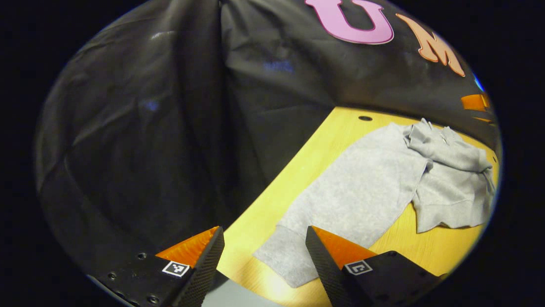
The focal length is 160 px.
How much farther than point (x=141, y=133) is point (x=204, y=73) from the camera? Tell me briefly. Relative to point (x=141, y=133), point (x=204, y=73) is further back by 5.5 inches.
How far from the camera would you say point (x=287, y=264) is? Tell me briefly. The camera is separated from point (x=287, y=264) by 5.5 inches.
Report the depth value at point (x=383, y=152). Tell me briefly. Point (x=383, y=152) lies at roughly 11.4 inches from the camera.
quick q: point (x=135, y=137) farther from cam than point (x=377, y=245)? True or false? true
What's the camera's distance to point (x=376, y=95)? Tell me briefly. Point (x=376, y=95) appears at a camera distance of 19.7 inches.
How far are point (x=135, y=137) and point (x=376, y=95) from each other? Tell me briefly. Point (x=376, y=95) lies at a distance from point (x=135, y=137) of about 32.3 inches.
